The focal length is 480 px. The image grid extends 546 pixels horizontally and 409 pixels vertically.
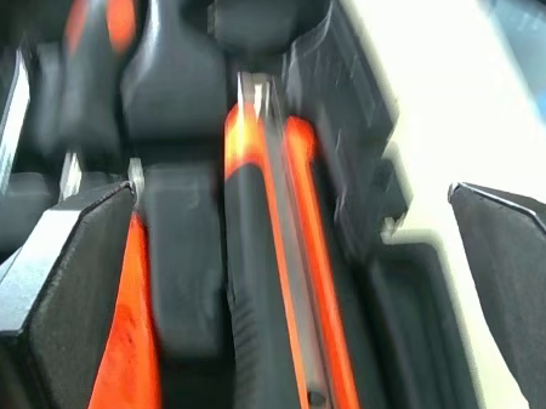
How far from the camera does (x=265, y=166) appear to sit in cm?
14.0

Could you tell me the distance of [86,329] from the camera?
2.95 inches

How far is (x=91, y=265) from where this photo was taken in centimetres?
7.7

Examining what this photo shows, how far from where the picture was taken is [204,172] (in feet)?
0.486

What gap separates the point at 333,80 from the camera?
16.3cm

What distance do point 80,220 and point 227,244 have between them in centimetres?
6.0

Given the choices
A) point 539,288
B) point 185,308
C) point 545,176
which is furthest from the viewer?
point 545,176

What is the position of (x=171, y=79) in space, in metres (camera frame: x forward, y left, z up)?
(0.163, 0.035, 0.043)

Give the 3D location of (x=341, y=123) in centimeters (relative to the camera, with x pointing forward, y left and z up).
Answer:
(15.1, -2.2, 2.6)

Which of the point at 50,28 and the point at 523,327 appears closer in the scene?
the point at 523,327

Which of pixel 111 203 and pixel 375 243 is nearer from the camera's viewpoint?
pixel 111 203

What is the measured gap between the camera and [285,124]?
15.4cm

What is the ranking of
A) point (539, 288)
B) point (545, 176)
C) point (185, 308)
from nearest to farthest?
point (539, 288), point (185, 308), point (545, 176)

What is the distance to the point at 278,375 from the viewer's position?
107 millimetres

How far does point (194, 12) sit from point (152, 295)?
11.9 centimetres

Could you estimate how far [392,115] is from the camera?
5.86 inches

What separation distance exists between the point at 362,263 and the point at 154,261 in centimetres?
5.5

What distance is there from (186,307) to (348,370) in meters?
0.042

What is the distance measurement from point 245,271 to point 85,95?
0.277ft

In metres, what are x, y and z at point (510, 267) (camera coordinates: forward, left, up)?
(0.082, -0.040, -0.011)

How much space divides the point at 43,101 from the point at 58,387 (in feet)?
0.428

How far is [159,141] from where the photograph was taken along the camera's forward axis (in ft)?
0.530

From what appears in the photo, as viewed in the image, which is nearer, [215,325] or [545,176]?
[215,325]
